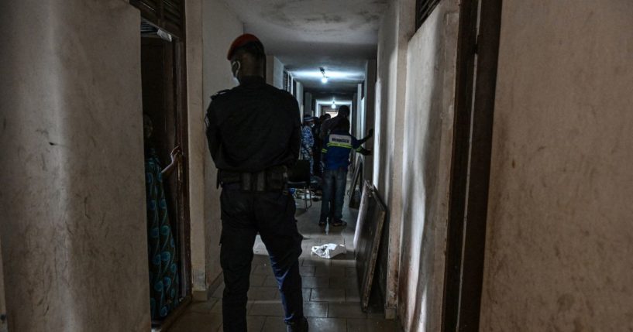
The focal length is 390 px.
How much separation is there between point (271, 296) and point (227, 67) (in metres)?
2.10

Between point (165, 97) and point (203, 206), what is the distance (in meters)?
0.88

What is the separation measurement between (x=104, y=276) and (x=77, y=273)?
7.3 inches

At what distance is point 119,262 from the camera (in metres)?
1.84

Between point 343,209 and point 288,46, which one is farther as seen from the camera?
point 343,209

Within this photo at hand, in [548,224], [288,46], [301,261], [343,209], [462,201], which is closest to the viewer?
[548,224]

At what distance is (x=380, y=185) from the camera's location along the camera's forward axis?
3.78 metres

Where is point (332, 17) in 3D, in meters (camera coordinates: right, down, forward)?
(0.18, -1.61, 4.18)

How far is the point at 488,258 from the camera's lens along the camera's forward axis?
1.28 meters

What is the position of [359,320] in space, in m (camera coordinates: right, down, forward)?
(0.32, 1.14, 2.86)

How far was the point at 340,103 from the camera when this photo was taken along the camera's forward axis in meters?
18.5

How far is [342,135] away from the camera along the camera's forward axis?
5.24 meters

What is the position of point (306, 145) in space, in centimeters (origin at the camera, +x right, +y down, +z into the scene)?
(-19, -39, 721)

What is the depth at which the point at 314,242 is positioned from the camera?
4.82 m

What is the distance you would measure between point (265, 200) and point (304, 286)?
1.54m

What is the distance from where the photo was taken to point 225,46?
3.59m

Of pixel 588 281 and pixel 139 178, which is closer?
pixel 588 281

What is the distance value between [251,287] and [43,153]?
235 centimetres

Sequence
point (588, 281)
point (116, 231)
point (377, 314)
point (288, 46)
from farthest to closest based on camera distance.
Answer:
1. point (288, 46)
2. point (377, 314)
3. point (116, 231)
4. point (588, 281)

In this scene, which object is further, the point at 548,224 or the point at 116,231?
the point at 116,231

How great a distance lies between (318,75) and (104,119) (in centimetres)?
739

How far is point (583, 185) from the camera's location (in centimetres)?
78

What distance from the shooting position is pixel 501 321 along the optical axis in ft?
3.76
